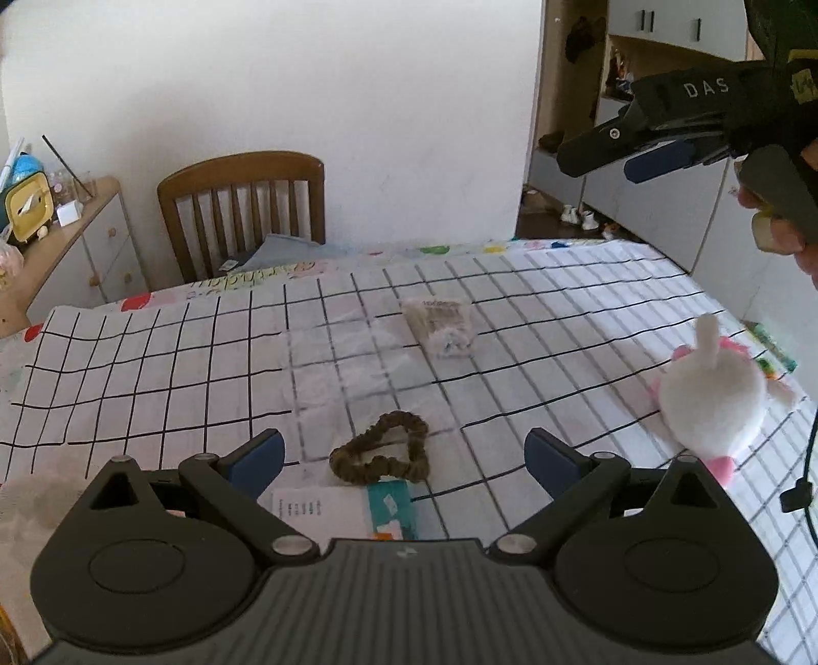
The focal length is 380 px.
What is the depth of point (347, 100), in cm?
87.3
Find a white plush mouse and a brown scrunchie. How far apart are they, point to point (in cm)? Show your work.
White plush mouse: pixel (714, 391), depth ≈ 21.3 cm
Brown scrunchie: pixel (342, 458), depth ≈ 23.1 cm
Difference across the image ≈ 27.1 cm
Depth difference = 23.1 - 21.3 = 1.8 cm
Total distance = √(difference across the image² + depth difference²) = √(27.1² + 1.8²) = 27.2 cm
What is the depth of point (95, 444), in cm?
23.4
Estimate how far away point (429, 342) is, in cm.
32.6
